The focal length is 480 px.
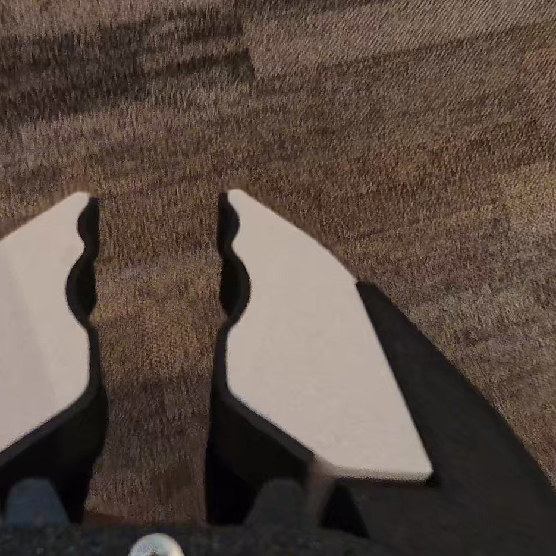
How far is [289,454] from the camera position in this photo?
69mm

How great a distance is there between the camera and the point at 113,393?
71.6 cm

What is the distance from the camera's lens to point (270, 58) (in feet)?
2.59

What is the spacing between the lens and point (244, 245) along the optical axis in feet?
0.34

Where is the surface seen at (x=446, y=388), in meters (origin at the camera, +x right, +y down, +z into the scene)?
(0.023, 0.016, 0.083)

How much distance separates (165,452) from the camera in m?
0.75

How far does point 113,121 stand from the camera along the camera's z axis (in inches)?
27.44

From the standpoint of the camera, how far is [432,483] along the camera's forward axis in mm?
70

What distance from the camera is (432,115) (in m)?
0.90

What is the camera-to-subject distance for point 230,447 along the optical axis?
0.08m
